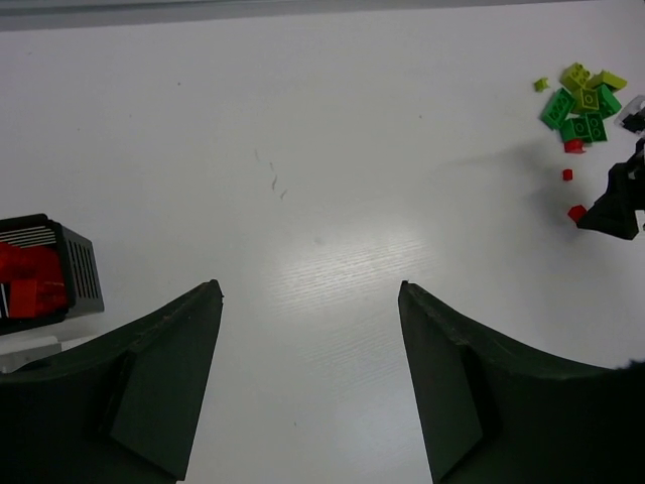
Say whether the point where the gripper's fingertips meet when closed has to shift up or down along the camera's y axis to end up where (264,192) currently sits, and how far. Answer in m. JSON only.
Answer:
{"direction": "up", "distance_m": 0.078}

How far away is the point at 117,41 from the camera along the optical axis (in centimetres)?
44.4

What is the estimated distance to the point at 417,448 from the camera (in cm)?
46.7

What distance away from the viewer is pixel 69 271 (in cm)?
30.6

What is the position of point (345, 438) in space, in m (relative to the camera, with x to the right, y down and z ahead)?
(0.021, 0.222, 0.446)

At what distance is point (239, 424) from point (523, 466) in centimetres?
40.7

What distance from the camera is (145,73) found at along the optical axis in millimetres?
447

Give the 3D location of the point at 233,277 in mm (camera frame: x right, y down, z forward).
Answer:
(-104, 39, 439)

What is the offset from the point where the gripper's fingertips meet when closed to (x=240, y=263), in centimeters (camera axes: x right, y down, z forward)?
(-9.0, 0.5, 29.5)

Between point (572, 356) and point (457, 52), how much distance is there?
1.521 feet

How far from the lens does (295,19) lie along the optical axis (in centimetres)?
50.9

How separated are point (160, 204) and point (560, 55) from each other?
648 millimetres

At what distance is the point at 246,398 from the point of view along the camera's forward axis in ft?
1.391

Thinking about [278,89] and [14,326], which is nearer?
[14,326]

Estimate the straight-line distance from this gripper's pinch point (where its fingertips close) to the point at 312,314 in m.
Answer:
0.315

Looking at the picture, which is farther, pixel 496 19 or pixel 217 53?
pixel 496 19

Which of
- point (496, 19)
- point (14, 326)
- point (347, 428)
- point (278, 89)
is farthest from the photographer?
point (496, 19)

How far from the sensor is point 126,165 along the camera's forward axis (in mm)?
426

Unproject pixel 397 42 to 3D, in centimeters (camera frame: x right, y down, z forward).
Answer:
(9.9, -27.8, 54.7)

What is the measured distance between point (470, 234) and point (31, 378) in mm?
529

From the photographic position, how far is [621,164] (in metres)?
0.466

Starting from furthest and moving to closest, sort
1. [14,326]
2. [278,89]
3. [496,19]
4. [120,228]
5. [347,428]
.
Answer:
1. [496,19]
2. [278,89]
3. [347,428]
4. [120,228]
5. [14,326]

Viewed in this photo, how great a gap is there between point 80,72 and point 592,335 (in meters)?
0.739

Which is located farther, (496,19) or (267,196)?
(496,19)

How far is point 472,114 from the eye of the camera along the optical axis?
563mm

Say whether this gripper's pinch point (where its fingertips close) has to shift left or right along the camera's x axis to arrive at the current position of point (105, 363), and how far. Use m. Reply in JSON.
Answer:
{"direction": "left", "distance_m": 0.036}

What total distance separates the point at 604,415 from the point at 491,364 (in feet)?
0.081
